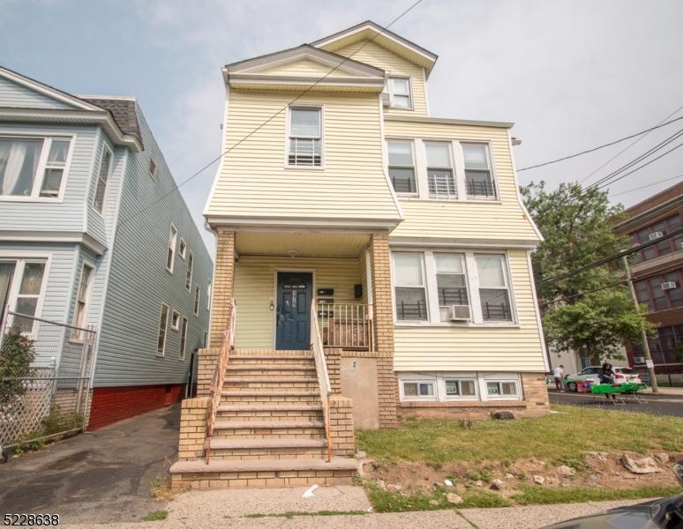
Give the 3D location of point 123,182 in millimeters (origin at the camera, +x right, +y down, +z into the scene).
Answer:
(-5854, -2197, 10484)

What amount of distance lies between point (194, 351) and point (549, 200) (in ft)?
84.5

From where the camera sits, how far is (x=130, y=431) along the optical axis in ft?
28.2

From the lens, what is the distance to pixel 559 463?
16.8 ft

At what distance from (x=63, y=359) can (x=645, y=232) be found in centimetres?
3469

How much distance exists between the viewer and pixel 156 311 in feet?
44.2

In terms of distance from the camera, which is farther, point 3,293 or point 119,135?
point 119,135

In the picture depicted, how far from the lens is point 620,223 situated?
2898 cm

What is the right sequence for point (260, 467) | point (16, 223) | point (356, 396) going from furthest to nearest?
point (16, 223) → point (356, 396) → point (260, 467)

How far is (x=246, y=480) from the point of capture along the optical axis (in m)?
4.39

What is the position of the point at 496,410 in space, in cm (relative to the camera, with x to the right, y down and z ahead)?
(340, 320, 855)

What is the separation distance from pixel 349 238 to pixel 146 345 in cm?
800

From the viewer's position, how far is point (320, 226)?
8359 millimetres

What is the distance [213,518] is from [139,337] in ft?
31.8

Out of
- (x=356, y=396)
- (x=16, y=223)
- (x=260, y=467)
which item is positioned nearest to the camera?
(x=260, y=467)

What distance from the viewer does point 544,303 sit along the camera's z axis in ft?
89.6

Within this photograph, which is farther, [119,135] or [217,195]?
[119,135]

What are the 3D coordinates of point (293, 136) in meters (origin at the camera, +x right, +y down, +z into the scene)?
(-1.14, -3.04, 9.23)

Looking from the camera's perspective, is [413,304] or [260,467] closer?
[260,467]

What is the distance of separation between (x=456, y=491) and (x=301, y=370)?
3076mm

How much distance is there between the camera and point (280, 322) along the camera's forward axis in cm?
991

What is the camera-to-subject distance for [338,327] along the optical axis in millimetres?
8062

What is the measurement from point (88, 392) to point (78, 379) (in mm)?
496
